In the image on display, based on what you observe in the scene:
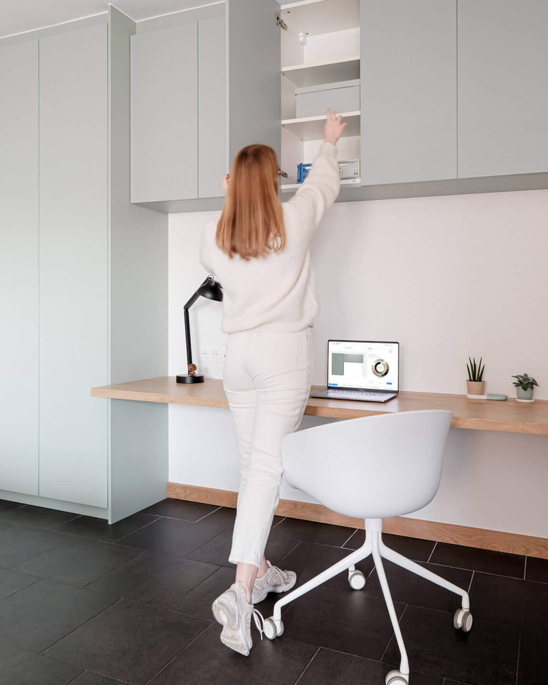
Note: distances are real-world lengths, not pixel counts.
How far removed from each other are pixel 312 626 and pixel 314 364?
4.52 feet

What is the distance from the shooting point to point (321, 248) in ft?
10.2

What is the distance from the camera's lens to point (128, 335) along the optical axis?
128 inches

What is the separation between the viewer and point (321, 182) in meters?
2.26

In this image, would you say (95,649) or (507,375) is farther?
(507,375)

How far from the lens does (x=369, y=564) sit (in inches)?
102

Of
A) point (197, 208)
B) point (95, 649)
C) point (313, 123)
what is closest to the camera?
point (95, 649)

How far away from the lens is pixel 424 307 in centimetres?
291

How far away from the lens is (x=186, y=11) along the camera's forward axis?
10.6ft

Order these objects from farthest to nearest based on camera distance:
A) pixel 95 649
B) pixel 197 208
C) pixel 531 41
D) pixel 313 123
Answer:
pixel 197 208
pixel 313 123
pixel 531 41
pixel 95 649

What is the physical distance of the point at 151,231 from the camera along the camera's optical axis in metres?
3.40

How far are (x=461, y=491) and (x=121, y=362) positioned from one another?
182 cm

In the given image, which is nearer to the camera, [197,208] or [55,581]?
[55,581]

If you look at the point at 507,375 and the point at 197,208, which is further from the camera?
the point at 197,208

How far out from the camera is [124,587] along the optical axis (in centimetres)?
237

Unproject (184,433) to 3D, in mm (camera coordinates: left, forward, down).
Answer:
(517, 3503, 525)

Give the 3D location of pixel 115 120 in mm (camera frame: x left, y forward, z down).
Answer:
(816, 3123, -1147)

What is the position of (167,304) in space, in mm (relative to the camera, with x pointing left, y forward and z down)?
(624, 3549, -223)

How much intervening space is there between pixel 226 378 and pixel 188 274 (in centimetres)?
141

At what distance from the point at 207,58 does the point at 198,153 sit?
0.47m

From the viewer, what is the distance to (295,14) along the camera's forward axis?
2805 mm

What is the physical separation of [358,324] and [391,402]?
1.85 ft

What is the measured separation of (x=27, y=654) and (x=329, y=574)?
0.99m
